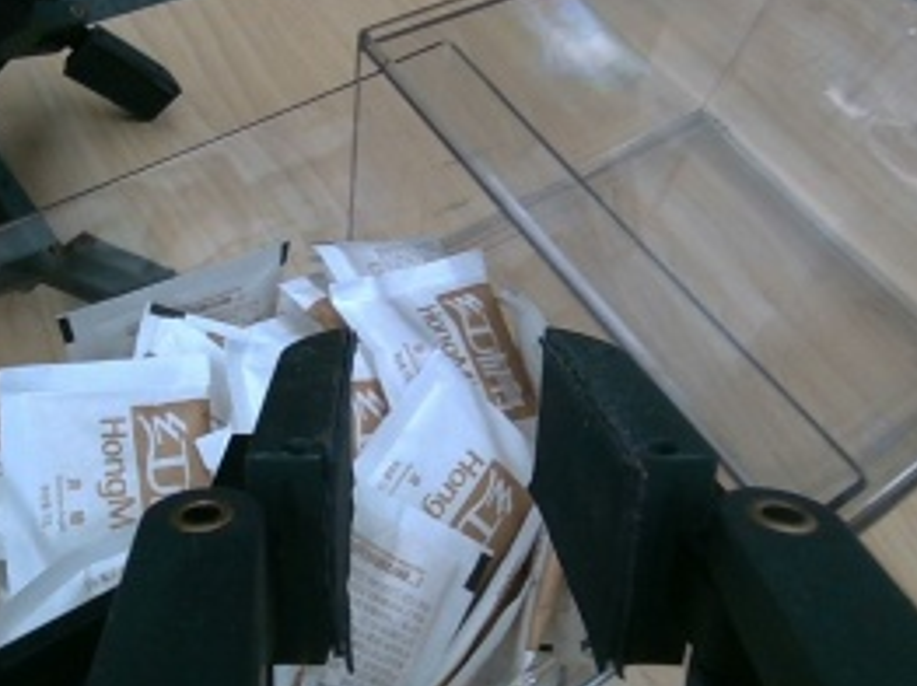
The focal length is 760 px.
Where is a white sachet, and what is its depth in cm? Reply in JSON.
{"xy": [103, 421], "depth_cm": 18.3}
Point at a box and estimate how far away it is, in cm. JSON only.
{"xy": [757, 131], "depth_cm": 33.2}
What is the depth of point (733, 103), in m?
0.336
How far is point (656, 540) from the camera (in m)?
0.075
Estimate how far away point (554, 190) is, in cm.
17.5
